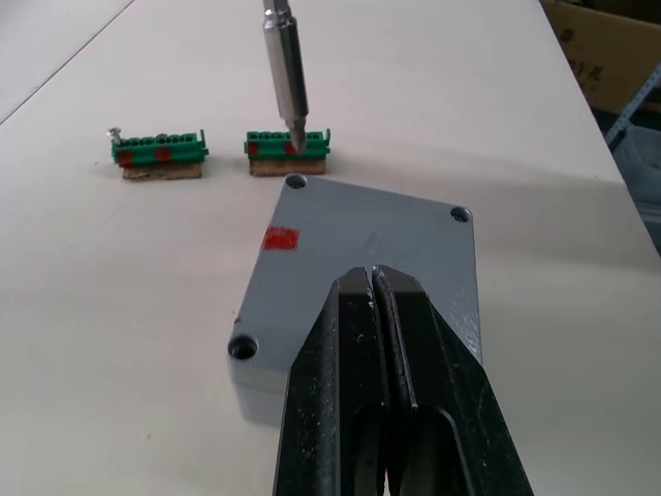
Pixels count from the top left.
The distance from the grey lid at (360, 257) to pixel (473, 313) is 1.5 in.
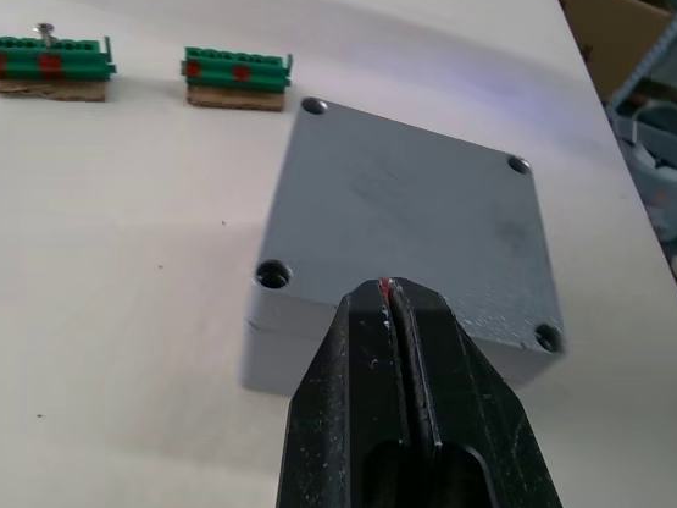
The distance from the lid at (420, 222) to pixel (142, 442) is 3.8 in.
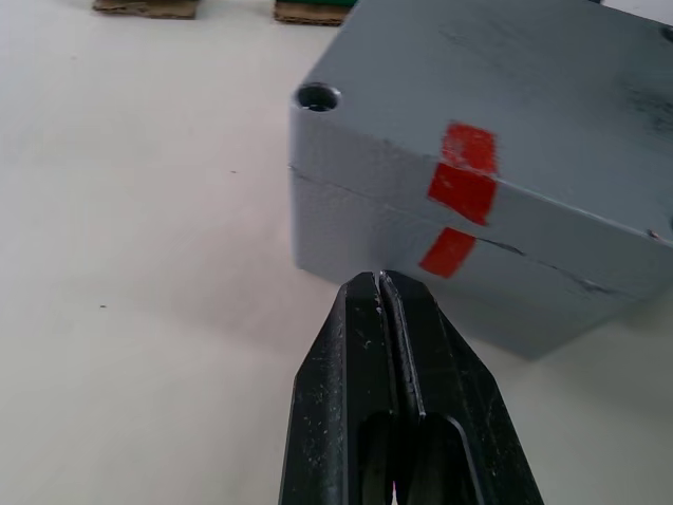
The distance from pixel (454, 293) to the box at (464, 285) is 0.2 in.
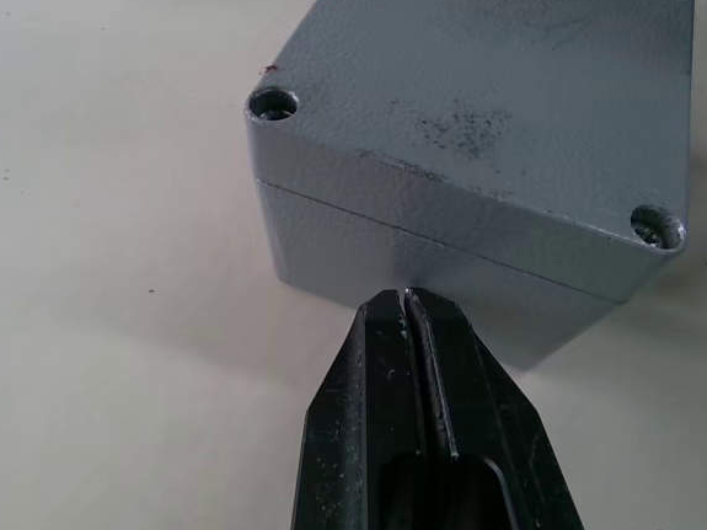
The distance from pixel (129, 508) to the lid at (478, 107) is 4.2 in.
